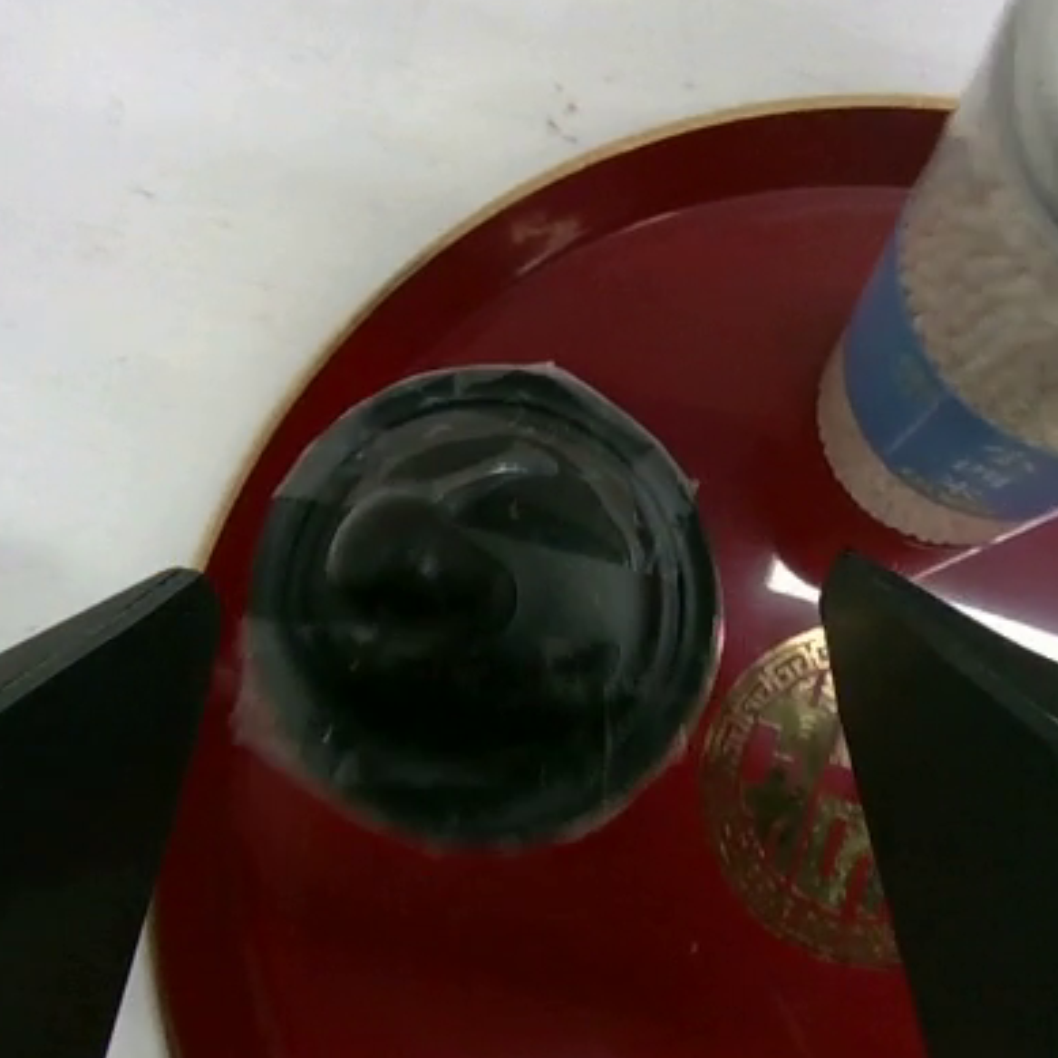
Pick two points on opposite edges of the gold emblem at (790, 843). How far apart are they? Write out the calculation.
Physical size ≈ 6.1 cm
Edge pixels: (750, 668), (817, 955)
Apparent size = √((817 - 750)² + (955 - 668)²) = 295 px
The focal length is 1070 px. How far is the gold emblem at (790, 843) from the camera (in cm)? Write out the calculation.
Depth = focal length · physical size / apparent size = 1070 · 6.1 / 295 = 22.1 cm
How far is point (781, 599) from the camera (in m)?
0.242
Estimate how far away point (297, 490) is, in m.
0.145
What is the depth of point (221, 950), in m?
0.229
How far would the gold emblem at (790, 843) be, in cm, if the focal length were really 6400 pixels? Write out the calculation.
Depth = focal length · physical size / apparent size = 6400 · 6.1 / 295 = 132.3 cm
